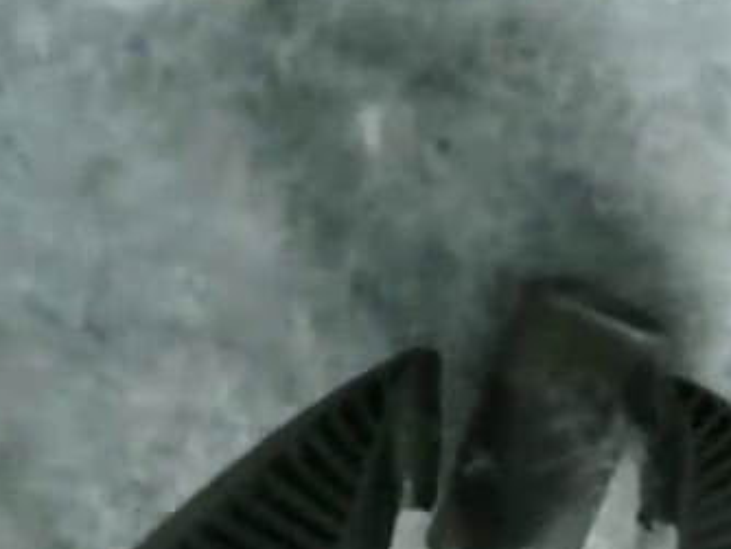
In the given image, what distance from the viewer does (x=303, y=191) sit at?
0.122m

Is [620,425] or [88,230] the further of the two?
[88,230]

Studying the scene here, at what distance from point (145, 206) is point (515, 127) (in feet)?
0.155

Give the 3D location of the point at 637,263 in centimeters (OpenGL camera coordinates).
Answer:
(3.2, 0.1, -11.3)

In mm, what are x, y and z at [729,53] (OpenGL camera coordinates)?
(42, 25, -107)

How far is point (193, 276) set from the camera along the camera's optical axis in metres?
0.127

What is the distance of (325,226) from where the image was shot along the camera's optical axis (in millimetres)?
122

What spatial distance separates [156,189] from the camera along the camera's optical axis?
0.417 feet

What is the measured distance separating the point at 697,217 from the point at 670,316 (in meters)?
0.012

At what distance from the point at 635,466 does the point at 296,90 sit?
0.060m

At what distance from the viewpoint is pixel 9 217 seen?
13.3 centimetres

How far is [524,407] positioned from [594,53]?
0.042 meters

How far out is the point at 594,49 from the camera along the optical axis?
111 millimetres

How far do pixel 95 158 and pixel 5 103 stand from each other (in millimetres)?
14

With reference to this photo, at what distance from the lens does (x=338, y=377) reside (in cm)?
12.4

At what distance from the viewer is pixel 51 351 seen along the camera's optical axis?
0.439ft

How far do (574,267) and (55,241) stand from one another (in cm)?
6.5

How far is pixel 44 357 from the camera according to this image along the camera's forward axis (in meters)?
0.134

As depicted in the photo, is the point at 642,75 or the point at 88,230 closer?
the point at 642,75

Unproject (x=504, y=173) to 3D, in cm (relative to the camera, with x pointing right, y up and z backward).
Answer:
(1.6, 1.2, -11.6)
